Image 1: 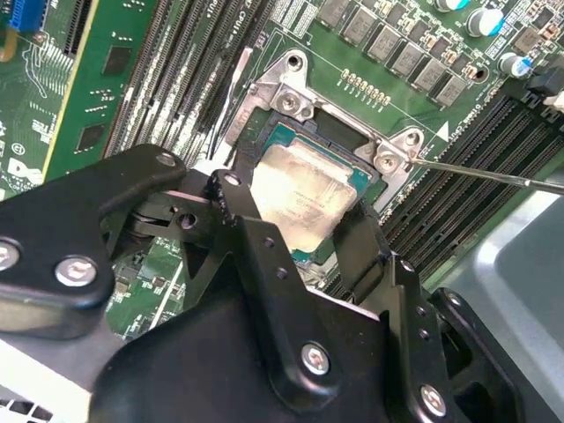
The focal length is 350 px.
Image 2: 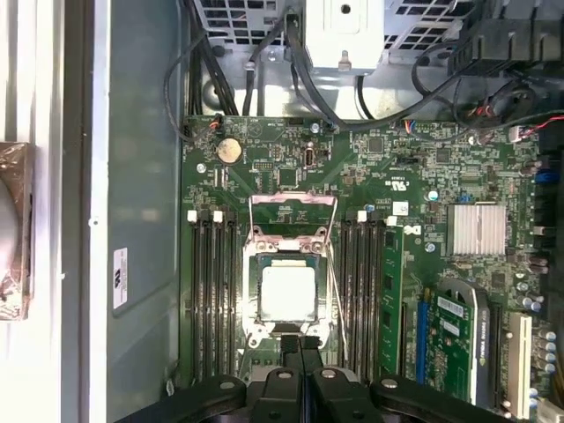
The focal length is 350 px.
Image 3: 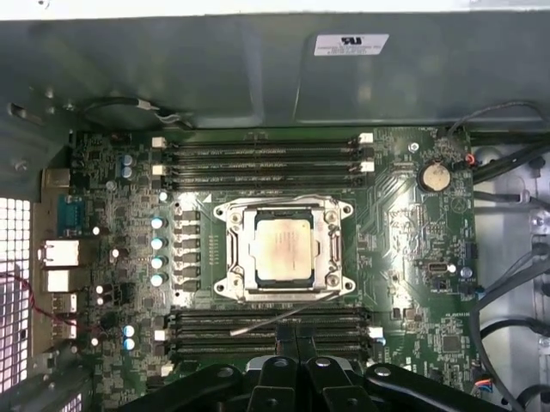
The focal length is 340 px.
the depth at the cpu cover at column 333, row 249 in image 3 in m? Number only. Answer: 0.246
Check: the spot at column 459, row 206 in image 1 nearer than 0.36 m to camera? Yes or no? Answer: Yes
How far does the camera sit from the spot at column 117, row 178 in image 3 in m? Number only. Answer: 0.256
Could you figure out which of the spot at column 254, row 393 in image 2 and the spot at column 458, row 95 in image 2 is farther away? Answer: spot at column 458, row 95 in image 2
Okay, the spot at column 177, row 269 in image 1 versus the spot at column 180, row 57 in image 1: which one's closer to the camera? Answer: spot at column 180, row 57 in image 1
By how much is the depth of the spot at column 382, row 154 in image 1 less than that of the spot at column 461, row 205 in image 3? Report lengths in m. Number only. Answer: 0.115
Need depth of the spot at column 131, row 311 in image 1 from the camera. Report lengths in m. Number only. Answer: 0.192
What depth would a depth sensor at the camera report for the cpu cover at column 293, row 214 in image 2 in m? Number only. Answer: 0.294
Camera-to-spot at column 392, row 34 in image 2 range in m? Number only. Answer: 0.274
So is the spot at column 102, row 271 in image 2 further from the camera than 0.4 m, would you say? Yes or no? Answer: No
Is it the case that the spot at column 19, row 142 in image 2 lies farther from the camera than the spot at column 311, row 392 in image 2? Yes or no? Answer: Yes
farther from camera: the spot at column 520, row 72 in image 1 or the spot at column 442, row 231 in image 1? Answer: spot at column 442, row 231 in image 1
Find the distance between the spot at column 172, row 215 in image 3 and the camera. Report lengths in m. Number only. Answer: 0.254
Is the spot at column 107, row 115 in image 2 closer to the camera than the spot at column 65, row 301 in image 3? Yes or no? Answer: Yes
